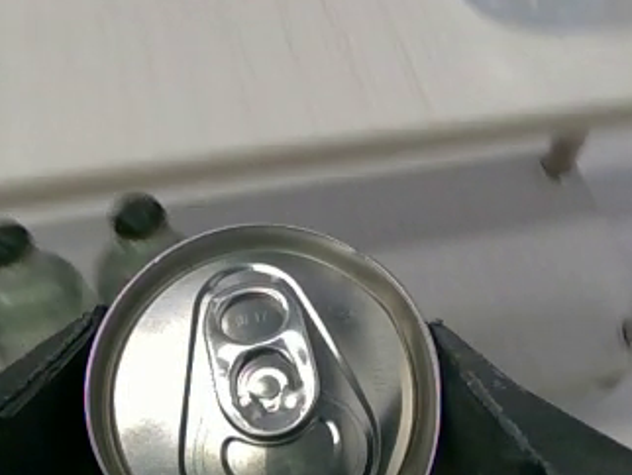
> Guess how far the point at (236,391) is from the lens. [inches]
around 4.5 inches
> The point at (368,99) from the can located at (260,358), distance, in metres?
around 0.177 metres
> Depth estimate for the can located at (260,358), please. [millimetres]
around 116 millimetres
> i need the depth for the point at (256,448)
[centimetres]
around 11.2 centimetres
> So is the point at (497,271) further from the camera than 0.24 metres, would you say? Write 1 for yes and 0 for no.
1
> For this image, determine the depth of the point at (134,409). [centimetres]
around 11.4 centimetres
